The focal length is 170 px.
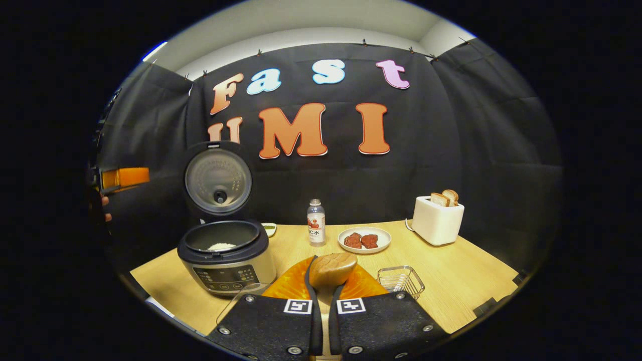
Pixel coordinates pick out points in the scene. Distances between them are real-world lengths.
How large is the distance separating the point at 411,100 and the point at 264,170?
3.002 ft

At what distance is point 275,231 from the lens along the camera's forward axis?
0.698 m

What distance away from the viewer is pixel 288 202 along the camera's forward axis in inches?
31.74

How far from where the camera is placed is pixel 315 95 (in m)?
0.711

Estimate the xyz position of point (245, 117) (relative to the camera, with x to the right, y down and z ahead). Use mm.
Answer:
(-435, -417, 749)

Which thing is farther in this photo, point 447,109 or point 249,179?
point 447,109

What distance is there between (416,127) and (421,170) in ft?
0.867

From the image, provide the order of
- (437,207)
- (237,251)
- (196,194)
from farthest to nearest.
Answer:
1. (437,207)
2. (196,194)
3. (237,251)

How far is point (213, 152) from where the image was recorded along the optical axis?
1.067ft

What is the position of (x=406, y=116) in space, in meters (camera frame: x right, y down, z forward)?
(0.442, -0.403, 0.707)

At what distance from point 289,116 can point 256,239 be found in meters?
0.675

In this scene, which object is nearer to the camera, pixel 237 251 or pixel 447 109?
pixel 237 251

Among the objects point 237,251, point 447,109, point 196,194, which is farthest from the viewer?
point 447,109

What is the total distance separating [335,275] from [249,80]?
1.108 metres

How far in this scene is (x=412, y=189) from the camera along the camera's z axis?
0.763m

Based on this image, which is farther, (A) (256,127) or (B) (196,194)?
(A) (256,127)

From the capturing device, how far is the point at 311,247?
0.537m

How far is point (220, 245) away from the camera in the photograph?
0.353 metres

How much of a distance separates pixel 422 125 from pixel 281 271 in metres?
0.972

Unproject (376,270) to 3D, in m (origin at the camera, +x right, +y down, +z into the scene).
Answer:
(0.145, 0.271, 0.365)

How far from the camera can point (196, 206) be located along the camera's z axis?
1.093ft

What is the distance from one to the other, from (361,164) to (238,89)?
0.901m

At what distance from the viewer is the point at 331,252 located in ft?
1.619
